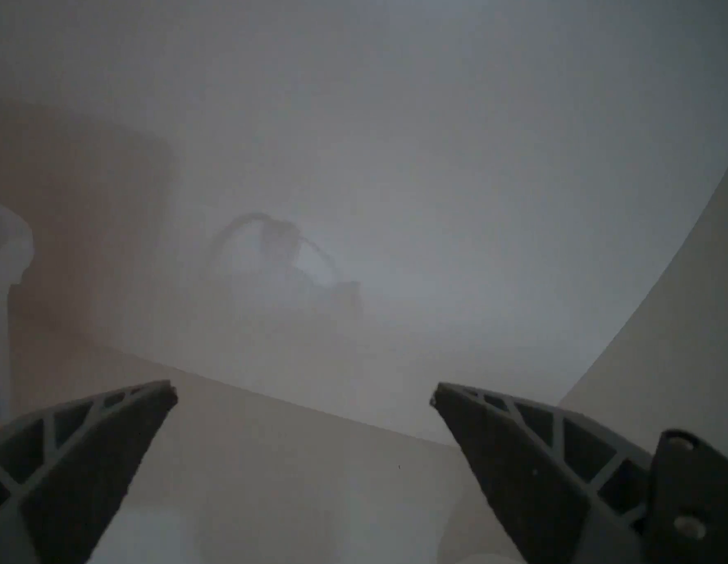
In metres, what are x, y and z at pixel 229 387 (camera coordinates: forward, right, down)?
(0.461, -0.159, 0.128)

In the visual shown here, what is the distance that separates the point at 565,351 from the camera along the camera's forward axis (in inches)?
17.46

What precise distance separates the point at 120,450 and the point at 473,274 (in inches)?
14.01

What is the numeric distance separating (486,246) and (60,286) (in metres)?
0.46

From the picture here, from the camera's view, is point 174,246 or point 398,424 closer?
point 174,246

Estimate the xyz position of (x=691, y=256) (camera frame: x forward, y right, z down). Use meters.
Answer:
(0.363, 0.316, -0.023)

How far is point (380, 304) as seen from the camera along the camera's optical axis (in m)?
0.41

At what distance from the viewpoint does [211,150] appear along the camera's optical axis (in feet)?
1.06

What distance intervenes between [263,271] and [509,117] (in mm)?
257

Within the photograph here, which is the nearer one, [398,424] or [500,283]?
[500,283]

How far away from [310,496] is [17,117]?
0.47 m

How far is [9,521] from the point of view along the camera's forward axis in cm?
4.5

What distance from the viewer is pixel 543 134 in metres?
0.33

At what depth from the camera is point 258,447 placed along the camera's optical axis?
1.353 feet

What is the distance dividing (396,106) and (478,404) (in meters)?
0.28

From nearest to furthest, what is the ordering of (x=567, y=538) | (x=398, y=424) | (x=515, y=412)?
(x=567, y=538) → (x=515, y=412) → (x=398, y=424)

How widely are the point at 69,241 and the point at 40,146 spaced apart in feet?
0.33

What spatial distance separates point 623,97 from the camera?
0.31m

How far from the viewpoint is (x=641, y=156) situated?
0.33 m

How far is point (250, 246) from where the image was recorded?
0.37 metres

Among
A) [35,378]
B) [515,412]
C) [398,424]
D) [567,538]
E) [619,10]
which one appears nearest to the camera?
[567,538]

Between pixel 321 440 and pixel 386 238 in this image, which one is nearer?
pixel 386 238

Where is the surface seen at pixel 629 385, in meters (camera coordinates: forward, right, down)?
(0.396, 0.270, 0.104)
